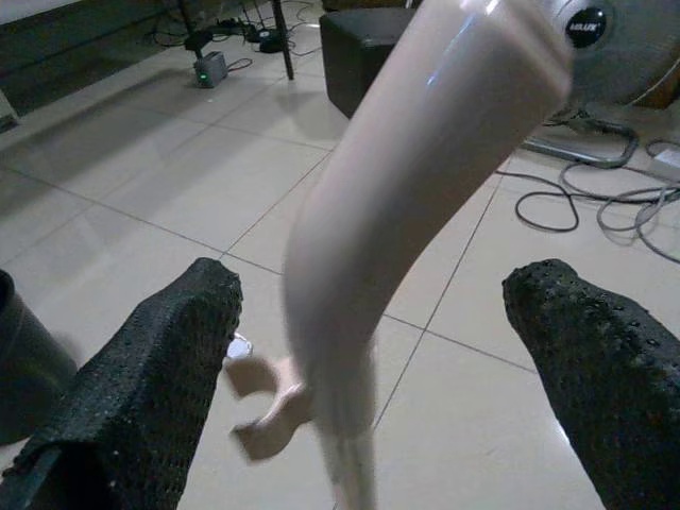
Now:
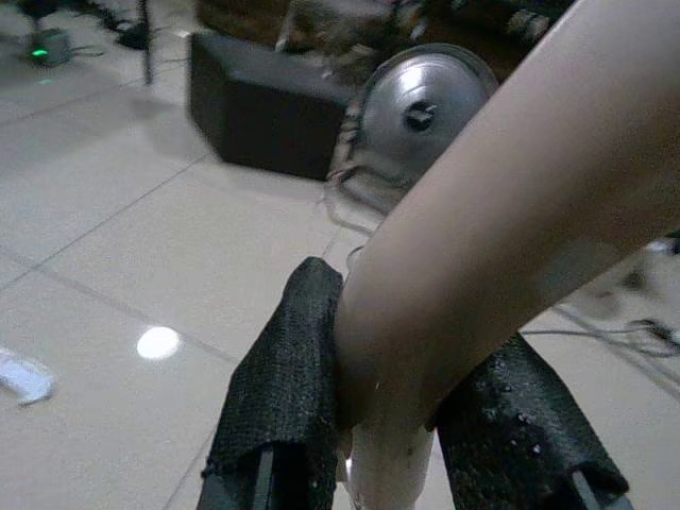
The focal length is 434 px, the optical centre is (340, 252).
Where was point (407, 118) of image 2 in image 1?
[570, 36]
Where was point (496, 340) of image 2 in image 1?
on the gripper
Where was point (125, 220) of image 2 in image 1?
[290, 203]
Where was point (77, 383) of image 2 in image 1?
[271, 347]
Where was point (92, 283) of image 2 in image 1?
[271, 261]
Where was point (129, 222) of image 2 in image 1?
[293, 204]
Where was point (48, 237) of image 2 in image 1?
[232, 227]
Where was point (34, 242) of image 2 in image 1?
[222, 233]
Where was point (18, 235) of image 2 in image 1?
[210, 228]
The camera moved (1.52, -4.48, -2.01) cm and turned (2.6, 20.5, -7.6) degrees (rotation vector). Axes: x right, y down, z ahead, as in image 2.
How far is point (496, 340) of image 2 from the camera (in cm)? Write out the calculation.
Same point in image 1: it moves with the camera, so can't triangulate
Depth ≈ 6.0 cm
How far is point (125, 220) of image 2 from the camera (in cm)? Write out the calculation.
Same point in image 1: (290, 203)
Lens distortion: small
Without the rotation = (290, 203) rotated by (-2.6, -20.5, 7.6) degrees = (126, 201)
Shift in y = 201 - 220 = -19 px
Pixels from centre = 201 - 252 = -51 px
Depth = (focal length × move down - pixels from centre × move ahead) / shift = (434 × (-4.48) - (-51) × (-2.01)) / (-19) = (-1944.32 - 102.51) / (-19) = -2046.83 / (-19) = 107.7 cm
